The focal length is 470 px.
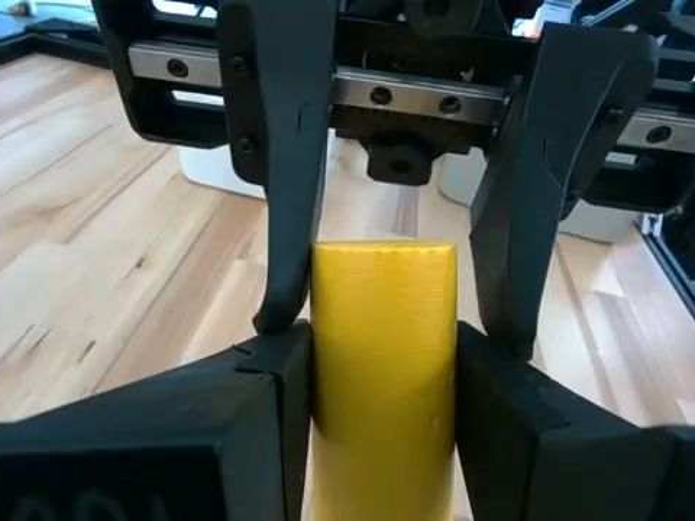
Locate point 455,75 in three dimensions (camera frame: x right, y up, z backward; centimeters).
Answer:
(3.2, 5.4, -14.0)

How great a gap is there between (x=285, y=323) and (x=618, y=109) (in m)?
0.100

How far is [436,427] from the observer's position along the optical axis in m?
0.091

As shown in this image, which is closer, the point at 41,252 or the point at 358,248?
the point at 358,248

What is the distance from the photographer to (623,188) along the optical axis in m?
0.162

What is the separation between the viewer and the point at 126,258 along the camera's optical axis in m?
0.319

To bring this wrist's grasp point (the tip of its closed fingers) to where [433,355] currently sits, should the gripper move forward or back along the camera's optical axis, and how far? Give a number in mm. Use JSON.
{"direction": "back", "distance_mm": 20}

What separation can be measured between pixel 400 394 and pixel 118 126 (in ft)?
1.546

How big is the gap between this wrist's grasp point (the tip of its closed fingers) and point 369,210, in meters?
0.326

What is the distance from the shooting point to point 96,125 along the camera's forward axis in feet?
1.492

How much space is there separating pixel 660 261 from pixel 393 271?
47.2 centimetres

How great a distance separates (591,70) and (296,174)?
0.074 m

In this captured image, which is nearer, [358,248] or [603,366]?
[358,248]

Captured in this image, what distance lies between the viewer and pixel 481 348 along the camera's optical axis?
90 mm

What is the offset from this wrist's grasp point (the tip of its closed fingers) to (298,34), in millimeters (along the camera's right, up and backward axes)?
(-18, 74, -2)

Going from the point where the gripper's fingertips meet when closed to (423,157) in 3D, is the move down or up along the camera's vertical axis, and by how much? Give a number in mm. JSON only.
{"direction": "up", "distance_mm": 55}

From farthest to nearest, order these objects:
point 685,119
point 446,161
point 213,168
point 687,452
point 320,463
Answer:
point 446,161 → point 213,168 → point 685,119 → point 320,463 → point 687,452

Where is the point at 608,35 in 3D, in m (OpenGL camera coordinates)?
(0.061, 0.053, -0.112)

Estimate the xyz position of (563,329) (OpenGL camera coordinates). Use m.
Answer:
(0.160, -0.051, -0.351)

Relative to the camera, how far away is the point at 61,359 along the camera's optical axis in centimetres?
25.0

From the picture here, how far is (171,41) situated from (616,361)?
0.340 m

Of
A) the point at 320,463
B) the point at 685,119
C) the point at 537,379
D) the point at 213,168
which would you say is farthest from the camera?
the point at 213,168

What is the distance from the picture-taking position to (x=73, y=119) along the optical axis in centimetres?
45.6

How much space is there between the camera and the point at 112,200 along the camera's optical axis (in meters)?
0.367

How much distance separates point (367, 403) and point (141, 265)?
0.891 feet

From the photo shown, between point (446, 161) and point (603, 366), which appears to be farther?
point (446, 161)

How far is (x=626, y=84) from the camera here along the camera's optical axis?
0.382ft
